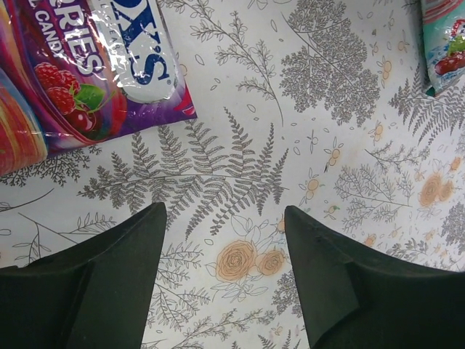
[INFO] the teal candy bag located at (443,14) distance (gripper tips): 26.5 centimetres.
